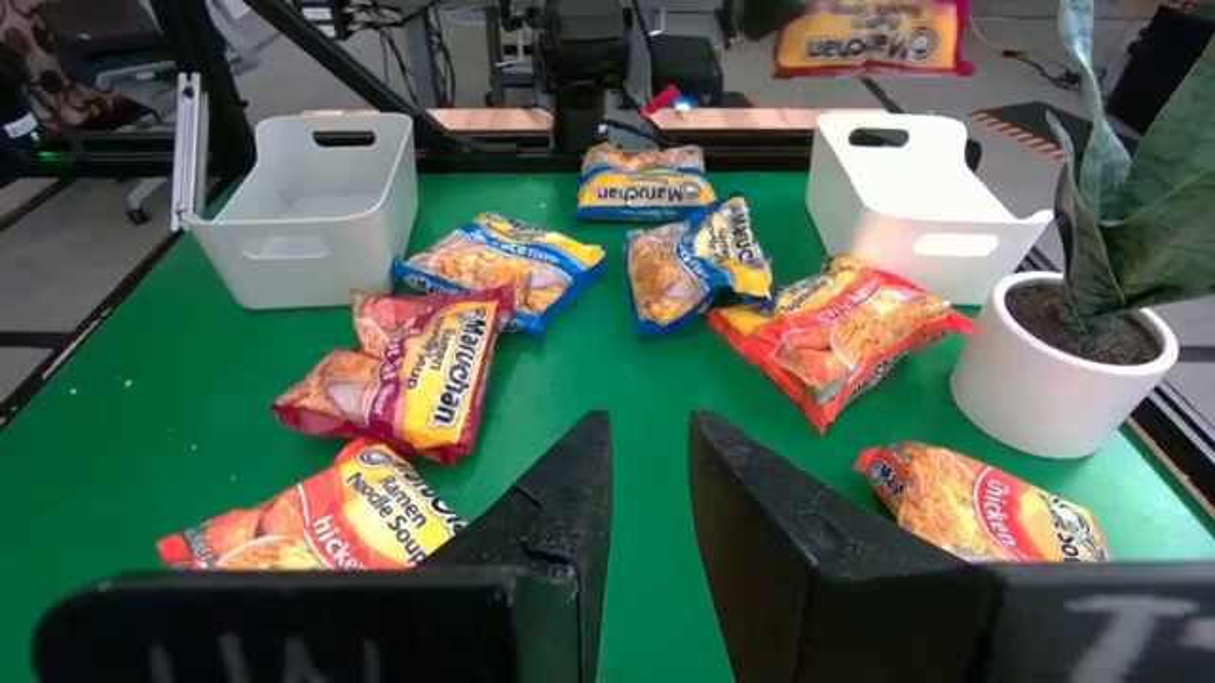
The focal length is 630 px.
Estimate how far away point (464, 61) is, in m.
2.90
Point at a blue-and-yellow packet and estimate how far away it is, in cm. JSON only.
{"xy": [697, 257], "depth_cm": 45.2}
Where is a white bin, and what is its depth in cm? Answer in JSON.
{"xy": [306, 236], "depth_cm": 42.9}
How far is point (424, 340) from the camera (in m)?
0.39
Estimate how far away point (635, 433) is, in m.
0.38
